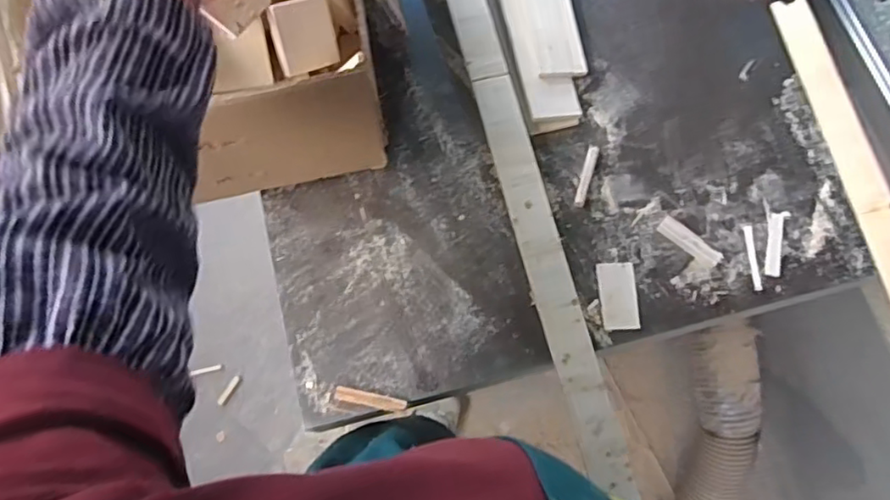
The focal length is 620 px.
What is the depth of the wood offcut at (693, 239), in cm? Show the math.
Opposite edges: (661, 221), (718, 263)
Real size ≈ 7.5 cm
Size in pixels = √((718 − 661)² + (263 − 221)²) = 71 px
Distance from the camera = focal length × real size ÷ size in pixels = 620 × 7.5 ÷ 71 = 65.5 cm
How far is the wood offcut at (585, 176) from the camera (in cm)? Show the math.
Opposite edges: (595, 145), (577, 207)
Real size ≈ 7.0 cm
Size in pixels = √((595 − 577)² + (207 − 145)²) = 65 px
Distance from the camera = focal length × real size ÷ size in pixels = 620 × 7.0 ÷ 65 = 66.8 cm
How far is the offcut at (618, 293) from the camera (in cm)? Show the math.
Opposite edges: (613, 262), (623, 330)
Real size ≈ 7.1 cm
Size in pixels = √((623 − 613)² + (330 − 262)²) = 69 px
Distance from the camera = focal length × real size ÷ size in pixels = 620 × 7.1 ÷ 69 = 63.8 cm
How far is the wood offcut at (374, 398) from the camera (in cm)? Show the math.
Opposite edges: (334, 392), (407, 408)
Real size ≈ 7.4 cm
Size in pixels = √((407 − 334)² + (408 − 392)²) = 75 px
Distance from the camera = focal length × real size ÷ size in pixels = 620 × 7.4 ÷ 75 = 61.2 cm
